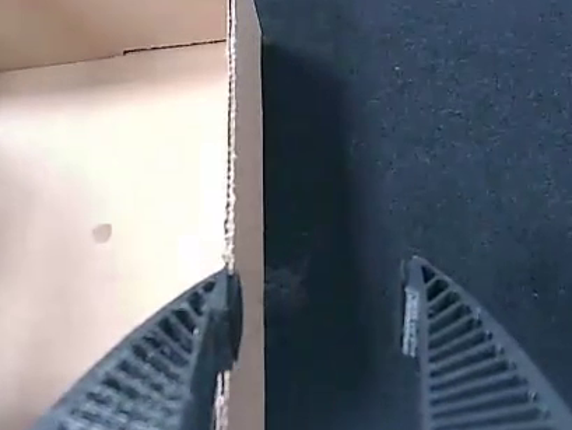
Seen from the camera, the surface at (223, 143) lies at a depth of 20cm.
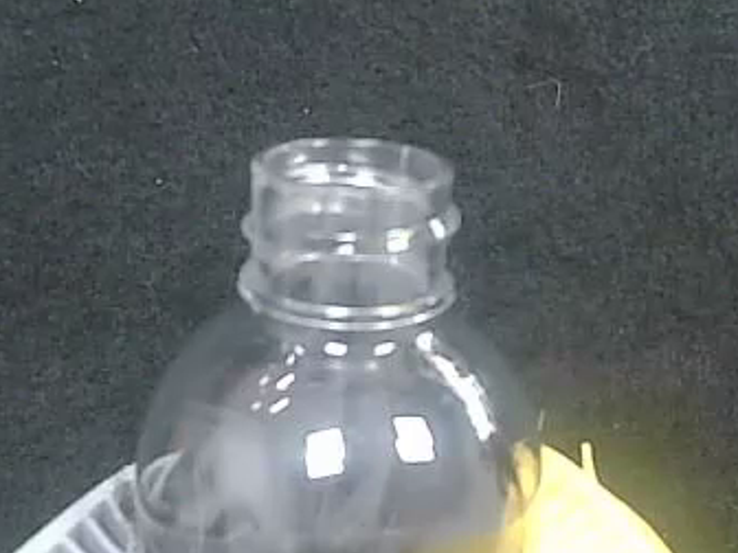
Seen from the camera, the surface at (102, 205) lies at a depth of 18cm.
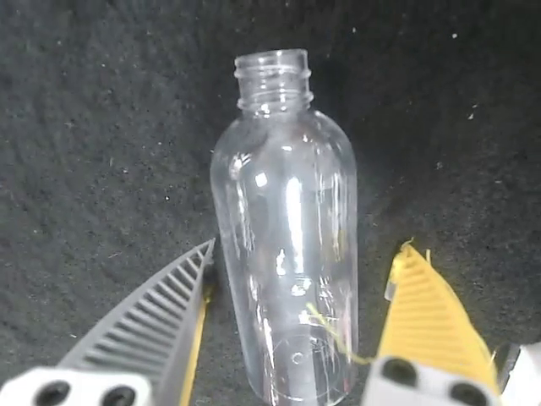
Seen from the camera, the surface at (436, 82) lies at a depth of 13cm.
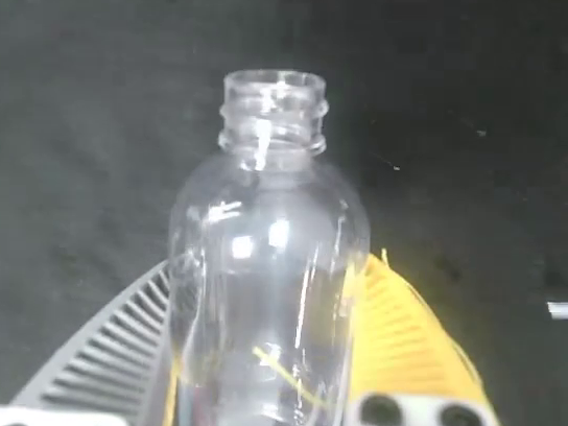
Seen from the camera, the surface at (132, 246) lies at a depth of 16cm.
